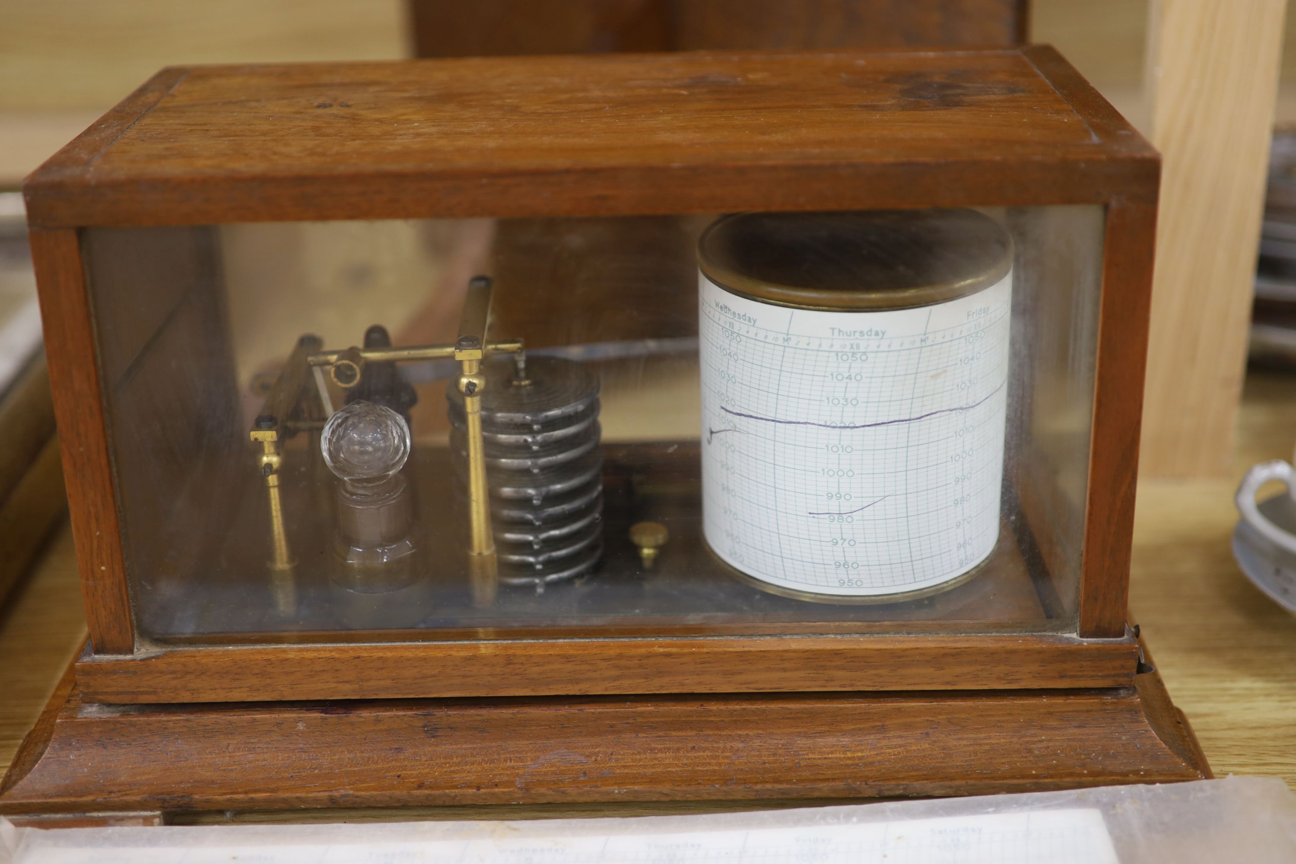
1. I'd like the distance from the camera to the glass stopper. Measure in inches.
Roughly 24.0 in
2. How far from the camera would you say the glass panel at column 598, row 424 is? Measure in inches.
Roughly 25.9 in
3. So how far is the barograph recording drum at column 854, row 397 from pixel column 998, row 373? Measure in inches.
Roughly 1.8 in
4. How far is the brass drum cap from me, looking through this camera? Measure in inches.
Roughly 24.4 in
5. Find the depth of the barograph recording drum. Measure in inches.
Roughly 22.9 in
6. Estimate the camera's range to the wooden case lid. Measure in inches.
Roughly 22.2 in
